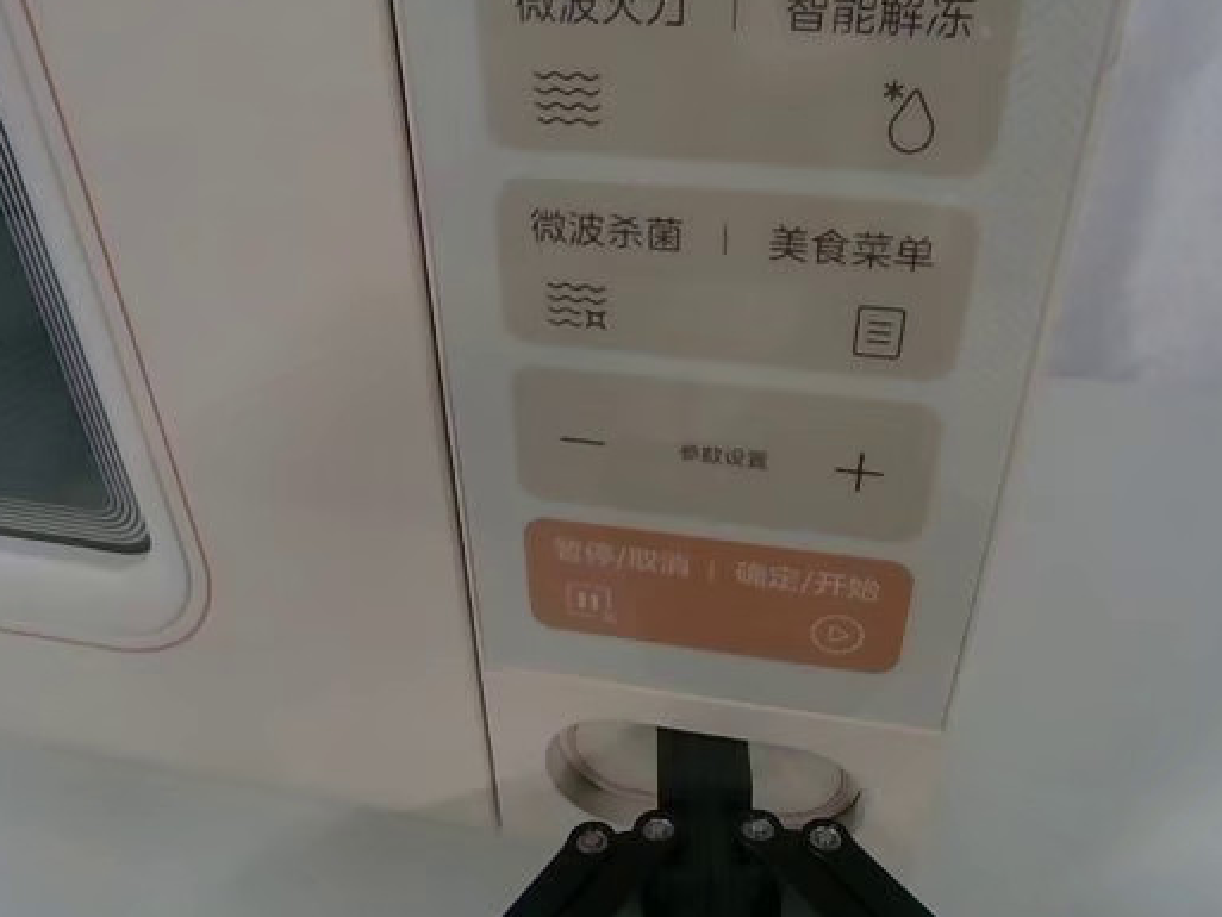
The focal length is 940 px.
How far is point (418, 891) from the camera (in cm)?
19.3
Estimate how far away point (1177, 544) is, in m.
0.290
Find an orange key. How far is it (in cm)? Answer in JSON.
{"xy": [715, 594], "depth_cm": 14.3}
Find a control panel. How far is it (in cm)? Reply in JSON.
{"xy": [715, 291], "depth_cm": 11.7}
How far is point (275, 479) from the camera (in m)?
0.150
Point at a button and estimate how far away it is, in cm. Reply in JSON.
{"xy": [603, 756], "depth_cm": 17.1}
